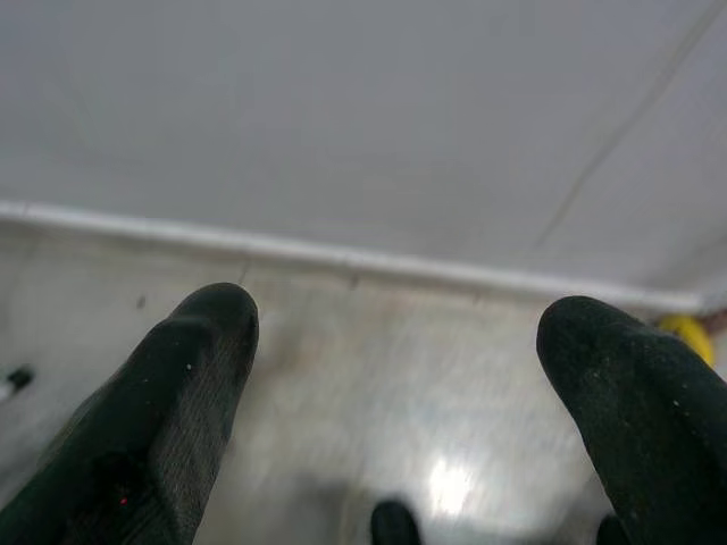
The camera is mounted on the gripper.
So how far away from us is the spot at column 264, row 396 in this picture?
0.684 meters.
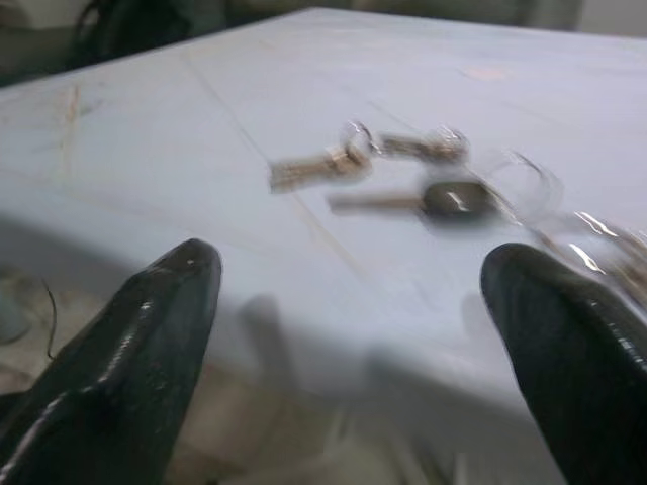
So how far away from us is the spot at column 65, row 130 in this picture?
0.302 meters.
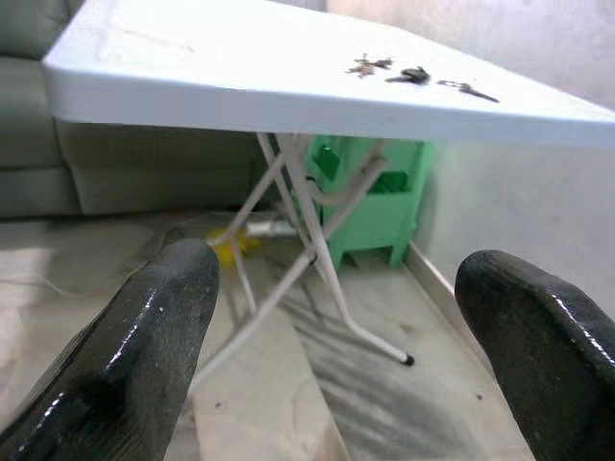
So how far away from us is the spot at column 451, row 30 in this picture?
1.115 meters.
